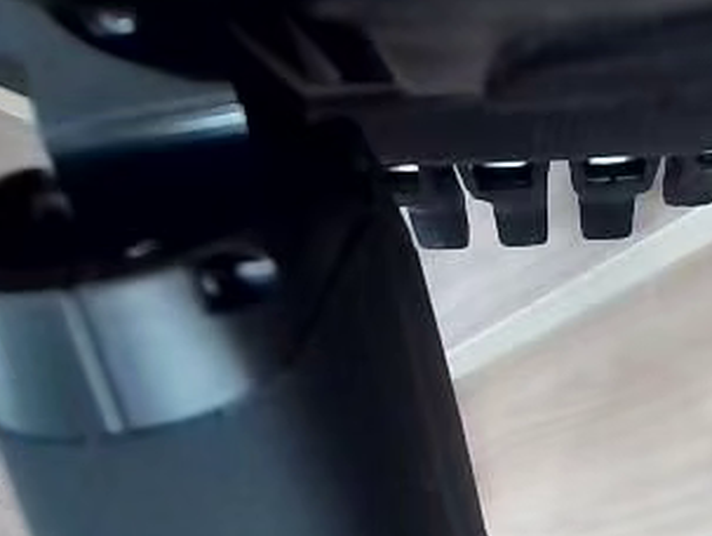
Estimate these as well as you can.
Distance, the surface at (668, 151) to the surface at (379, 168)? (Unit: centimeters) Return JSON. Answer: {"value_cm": 3.0}
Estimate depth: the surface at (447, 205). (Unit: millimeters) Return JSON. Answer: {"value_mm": 119}
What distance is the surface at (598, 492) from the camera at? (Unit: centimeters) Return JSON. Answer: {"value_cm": 62.5}
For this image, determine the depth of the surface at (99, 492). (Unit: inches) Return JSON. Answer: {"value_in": 1.9}
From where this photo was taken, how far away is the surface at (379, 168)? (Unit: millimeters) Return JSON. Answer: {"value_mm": 76}
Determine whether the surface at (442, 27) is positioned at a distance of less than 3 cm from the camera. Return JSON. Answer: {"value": false}
